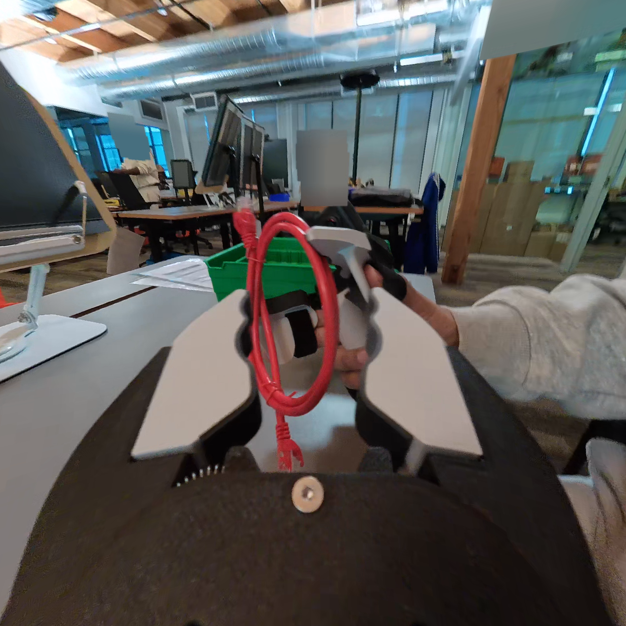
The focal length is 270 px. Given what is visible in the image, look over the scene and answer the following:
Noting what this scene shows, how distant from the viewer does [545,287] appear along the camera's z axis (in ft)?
9.155

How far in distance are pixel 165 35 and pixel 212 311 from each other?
672.6 cm

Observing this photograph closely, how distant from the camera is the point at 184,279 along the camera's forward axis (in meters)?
0.641

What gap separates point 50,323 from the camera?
42.5cm

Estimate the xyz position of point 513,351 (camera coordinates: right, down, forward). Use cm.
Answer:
(17.7, 3.4, 23.8)

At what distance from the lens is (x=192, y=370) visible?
0.267ft

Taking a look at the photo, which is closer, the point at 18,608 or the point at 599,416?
the point at 18,608

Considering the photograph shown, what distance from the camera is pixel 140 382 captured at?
0.254ft

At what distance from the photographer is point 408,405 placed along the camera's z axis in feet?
0.233

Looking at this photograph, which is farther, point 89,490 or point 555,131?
point 555,131

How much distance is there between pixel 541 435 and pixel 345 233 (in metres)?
1.418

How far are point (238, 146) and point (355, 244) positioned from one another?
1389mm

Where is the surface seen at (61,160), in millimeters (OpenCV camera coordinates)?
(-336, -203, 356)

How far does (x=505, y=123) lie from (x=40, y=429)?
624.0 cm

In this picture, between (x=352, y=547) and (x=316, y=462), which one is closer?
(x=352, y=547)

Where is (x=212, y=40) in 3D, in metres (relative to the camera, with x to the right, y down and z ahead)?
(-1.515, -4.098, 4.018)

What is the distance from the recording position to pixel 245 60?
4503mm

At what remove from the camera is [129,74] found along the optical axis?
15.354 feet

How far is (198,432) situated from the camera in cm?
6.5

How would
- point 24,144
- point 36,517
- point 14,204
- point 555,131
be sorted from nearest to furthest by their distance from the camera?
point 36,517 < point 14,204 < point 24,144 < point 555,131

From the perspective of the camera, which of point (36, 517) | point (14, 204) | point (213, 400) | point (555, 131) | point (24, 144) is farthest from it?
point (555, 131)

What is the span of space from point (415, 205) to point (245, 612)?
188.0cm

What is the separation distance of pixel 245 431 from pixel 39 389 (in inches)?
14.15
